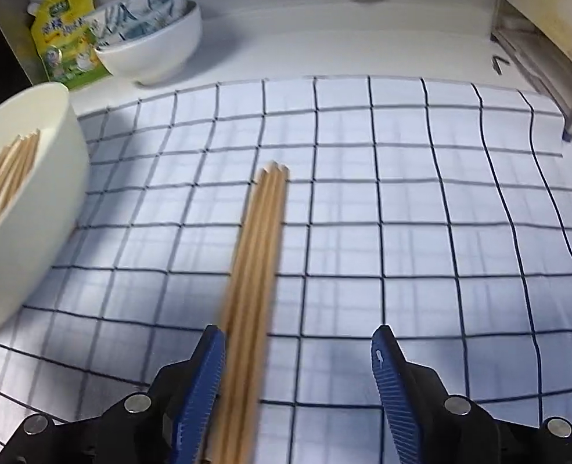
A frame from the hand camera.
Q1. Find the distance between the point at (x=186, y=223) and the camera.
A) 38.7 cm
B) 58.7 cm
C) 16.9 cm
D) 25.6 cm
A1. D)

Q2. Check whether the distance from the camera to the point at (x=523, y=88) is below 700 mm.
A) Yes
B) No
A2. A)

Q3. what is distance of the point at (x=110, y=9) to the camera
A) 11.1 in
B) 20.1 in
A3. A)

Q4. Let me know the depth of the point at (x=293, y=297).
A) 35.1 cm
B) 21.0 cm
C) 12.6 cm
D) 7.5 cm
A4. B)

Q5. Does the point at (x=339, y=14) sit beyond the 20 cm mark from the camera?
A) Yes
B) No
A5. A)

